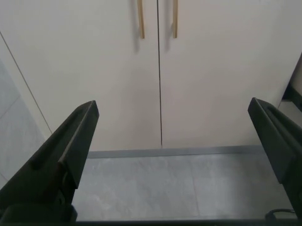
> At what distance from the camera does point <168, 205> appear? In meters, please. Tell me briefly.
The camera sees point <168, 205> at a depth of 0.752 m.
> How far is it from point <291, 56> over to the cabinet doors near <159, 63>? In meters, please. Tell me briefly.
Point <291, 56> and the cabinet doors near <159, 63> are 0.373 m apart.
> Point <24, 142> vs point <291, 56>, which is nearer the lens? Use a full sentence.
Of point <24, 142> and point <291, 56>, nearest the camera position is point <291, 56>.
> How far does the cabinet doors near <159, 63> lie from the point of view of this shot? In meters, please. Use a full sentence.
The camera sees the cabinet doors near <159, 63> at a depth of 0.586 m.
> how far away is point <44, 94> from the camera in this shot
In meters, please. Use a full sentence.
From the viewpoint of this photo, point <44, 94> is 0.659 m away.
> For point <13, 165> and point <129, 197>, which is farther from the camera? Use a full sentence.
Of the two, point <13, 165> and point <129, 197>, the farther is point <129, 197>.
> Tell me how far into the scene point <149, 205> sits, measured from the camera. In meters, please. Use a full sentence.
As far as I can tell, point <149, 205> is 0.756 m from the camera.
